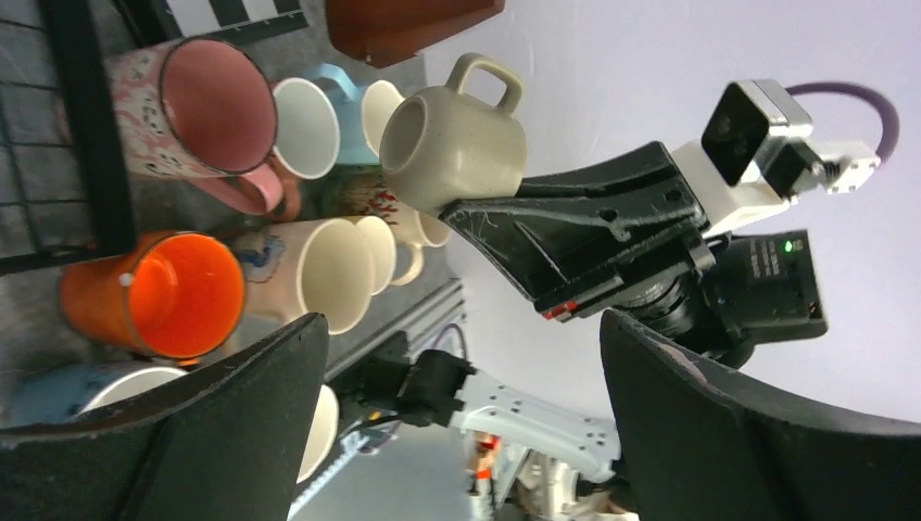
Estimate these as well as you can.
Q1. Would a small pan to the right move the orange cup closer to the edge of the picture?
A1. yes

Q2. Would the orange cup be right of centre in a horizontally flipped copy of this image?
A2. yes

